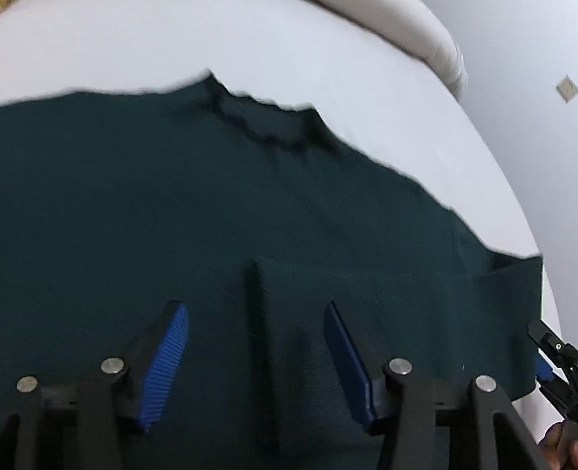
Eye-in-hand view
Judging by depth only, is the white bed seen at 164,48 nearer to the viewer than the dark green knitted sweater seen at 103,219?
nope
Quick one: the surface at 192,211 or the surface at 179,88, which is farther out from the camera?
The more distant is the surface at 179,88.
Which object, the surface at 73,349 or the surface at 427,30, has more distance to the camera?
The more distant is the surface at 427,30.
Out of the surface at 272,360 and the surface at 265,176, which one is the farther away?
Farther: the surface at 265,176
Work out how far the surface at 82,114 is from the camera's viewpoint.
Approximately 5.0 inches.
